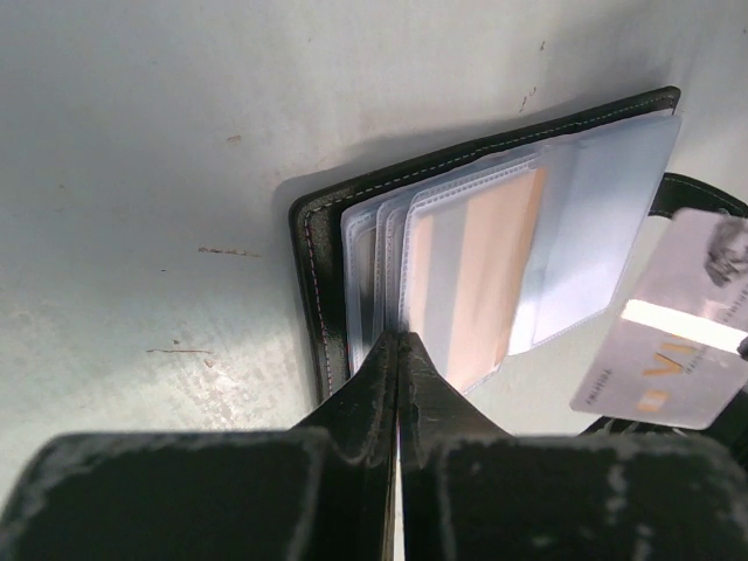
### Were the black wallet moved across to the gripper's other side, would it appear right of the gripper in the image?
No

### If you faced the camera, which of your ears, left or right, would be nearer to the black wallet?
Left

